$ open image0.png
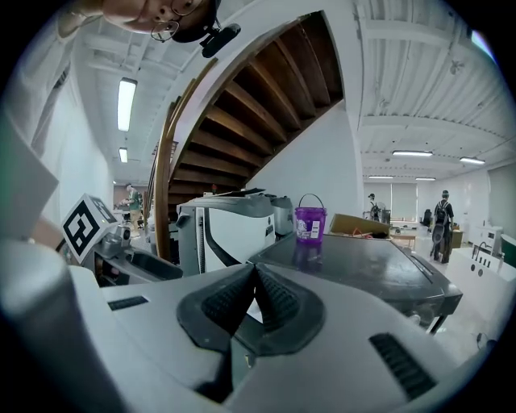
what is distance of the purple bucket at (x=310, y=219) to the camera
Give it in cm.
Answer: 55 cm
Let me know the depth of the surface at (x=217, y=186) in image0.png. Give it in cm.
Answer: 186 cm
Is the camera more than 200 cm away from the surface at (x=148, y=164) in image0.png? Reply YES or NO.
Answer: YES
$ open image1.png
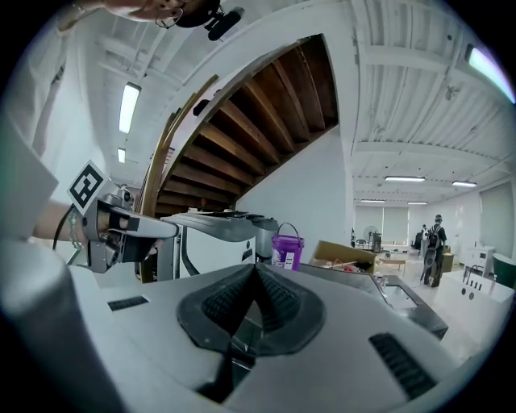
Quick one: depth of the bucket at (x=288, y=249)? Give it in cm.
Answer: 53 cm
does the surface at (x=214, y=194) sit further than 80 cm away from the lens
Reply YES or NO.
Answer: YES
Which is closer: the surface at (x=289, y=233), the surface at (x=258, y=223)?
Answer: the surface at (x=258, y=223)
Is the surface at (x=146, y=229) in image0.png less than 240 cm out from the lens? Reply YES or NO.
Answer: YES
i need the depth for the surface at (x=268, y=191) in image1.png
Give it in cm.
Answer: 187 cm
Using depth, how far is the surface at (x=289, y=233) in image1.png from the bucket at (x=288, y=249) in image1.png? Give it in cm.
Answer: 119 cm
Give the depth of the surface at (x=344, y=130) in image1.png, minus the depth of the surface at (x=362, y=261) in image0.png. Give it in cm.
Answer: 98 cm
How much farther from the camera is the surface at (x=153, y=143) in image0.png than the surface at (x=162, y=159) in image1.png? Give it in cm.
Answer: 93 cm
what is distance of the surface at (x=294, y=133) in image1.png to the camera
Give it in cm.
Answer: 146 cm
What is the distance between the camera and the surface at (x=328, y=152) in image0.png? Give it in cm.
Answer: 141 cm
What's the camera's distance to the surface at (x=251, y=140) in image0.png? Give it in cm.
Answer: 136 cm
